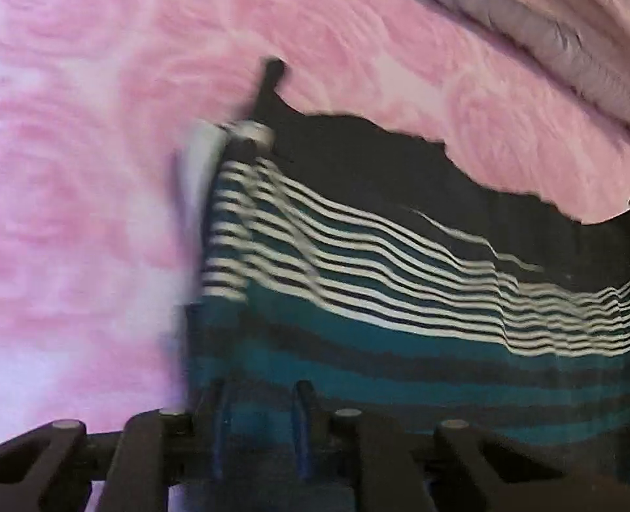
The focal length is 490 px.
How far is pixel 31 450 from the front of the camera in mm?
75

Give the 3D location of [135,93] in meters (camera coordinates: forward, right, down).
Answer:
(0.245, -0.097, -0.091)

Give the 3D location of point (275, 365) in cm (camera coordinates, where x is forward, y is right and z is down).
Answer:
(19.1, -1.6, 4.4)

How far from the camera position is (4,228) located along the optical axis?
0.602 feet

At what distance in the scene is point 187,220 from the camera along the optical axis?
0.760ft

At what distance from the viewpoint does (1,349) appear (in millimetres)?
165

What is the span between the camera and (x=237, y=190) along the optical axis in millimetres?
208

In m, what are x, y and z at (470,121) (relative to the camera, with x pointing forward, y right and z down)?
(0.405, 0.139, -0.120)

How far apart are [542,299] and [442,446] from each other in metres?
0.285

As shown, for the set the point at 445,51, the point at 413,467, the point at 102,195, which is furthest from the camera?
the point at 445,51

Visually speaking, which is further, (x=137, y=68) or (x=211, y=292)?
(x=137, y=68)

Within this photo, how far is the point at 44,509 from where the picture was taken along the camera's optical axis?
5.9 cm

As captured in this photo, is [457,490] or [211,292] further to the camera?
[211,292]

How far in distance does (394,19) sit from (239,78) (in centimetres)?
20.5

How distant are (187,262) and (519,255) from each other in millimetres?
244

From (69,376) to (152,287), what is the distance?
5.6 cm

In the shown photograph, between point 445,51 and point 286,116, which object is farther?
point 445,51

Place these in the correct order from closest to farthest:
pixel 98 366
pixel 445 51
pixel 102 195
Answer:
pixel 98 366 → pixel 102 195 → pixel 445 51

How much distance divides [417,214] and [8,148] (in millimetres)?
227

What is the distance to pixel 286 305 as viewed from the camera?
0.204 metres

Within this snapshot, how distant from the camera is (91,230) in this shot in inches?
8.10

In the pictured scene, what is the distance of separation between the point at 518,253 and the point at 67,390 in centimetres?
30.9

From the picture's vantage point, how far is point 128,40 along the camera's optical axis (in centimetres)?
25.6
